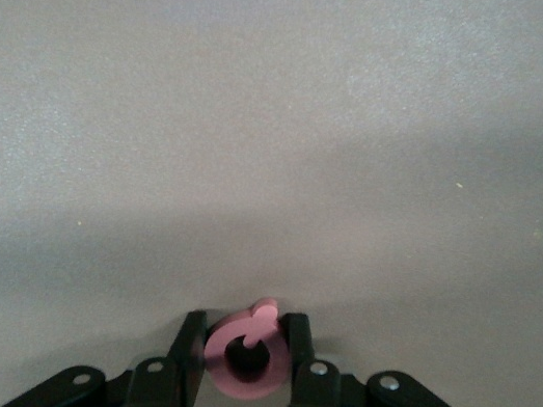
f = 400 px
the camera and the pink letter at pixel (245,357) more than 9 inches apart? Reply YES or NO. NO
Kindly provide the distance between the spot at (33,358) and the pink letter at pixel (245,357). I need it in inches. 3.3 inches
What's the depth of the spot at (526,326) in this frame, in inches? 6.2 inches
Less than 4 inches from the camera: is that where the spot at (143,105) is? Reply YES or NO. NO
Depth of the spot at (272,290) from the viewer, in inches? 6.1 inches
